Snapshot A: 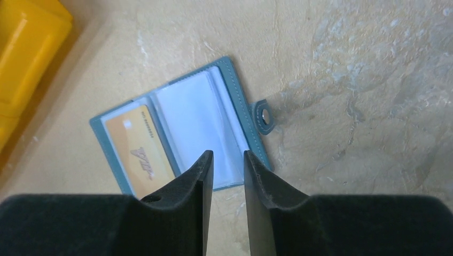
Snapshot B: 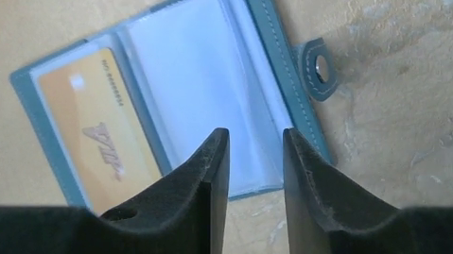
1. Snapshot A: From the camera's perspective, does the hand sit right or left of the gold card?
Right.
